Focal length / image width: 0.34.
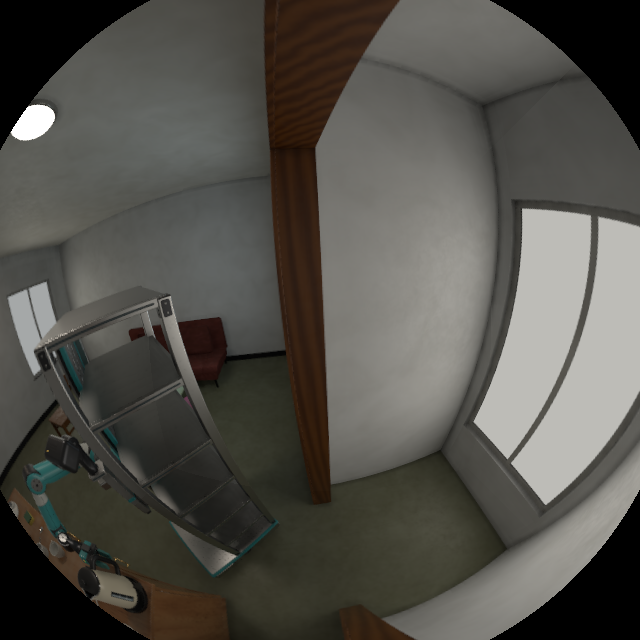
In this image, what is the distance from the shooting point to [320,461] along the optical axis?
1.00m

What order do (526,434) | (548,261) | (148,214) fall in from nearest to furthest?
1. (548,261)
2. (526,434)
3. (148,214)

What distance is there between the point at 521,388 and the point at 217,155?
9.853 feet

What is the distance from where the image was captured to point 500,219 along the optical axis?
0.85 meters

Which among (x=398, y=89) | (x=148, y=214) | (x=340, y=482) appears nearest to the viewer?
(x=398, y=89)

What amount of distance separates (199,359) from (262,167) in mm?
2610

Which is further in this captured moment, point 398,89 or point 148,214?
point 148,214

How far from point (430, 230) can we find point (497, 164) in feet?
2.38

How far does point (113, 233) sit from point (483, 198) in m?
4.43

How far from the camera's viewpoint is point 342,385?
102.7cm

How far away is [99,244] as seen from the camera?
2.13 metres

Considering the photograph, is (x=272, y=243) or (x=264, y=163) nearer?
(x=264, y=163)

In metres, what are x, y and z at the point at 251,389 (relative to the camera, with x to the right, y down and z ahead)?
(-0.883, 0.895, 2.623)

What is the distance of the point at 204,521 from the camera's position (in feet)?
2.02

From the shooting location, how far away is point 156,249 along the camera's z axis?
246.3cm

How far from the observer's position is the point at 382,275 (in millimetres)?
864

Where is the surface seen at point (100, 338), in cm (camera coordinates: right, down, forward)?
(-418.6, 35.3, 264.5)

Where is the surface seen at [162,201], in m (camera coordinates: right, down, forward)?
(-2.264, -1.703, 2.235)

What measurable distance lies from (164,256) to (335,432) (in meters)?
3.16

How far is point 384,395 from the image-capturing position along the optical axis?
3.644 ft

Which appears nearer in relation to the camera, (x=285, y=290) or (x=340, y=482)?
(x=285, y=290)

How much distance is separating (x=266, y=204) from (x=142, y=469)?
9.790ft

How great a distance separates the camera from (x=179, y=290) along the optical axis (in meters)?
2.75
